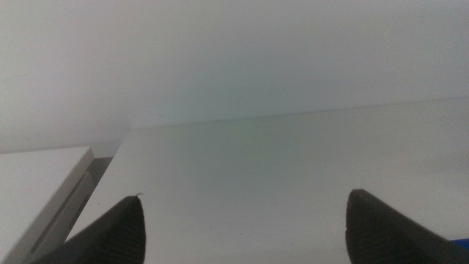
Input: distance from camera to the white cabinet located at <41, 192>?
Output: Depth: 48.4 centimeters.
